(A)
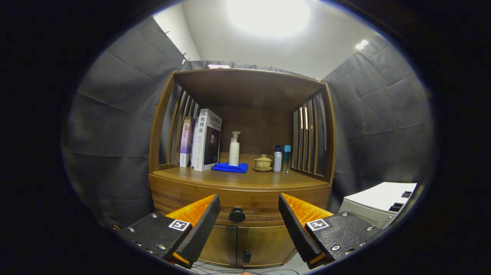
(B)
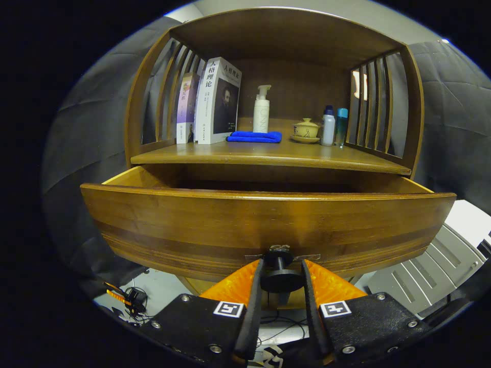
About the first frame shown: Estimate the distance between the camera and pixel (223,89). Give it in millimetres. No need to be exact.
Somewhere near 457 millimeters.
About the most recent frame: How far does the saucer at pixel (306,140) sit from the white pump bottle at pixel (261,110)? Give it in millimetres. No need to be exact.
Approximately 160 millimeters.
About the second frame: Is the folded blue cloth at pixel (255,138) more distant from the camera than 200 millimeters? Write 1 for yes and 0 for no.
1
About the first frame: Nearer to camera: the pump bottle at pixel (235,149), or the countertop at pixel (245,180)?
Looks like the countertop.
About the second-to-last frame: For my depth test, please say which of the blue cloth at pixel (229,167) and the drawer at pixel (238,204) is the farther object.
My answer is the blue cloth.
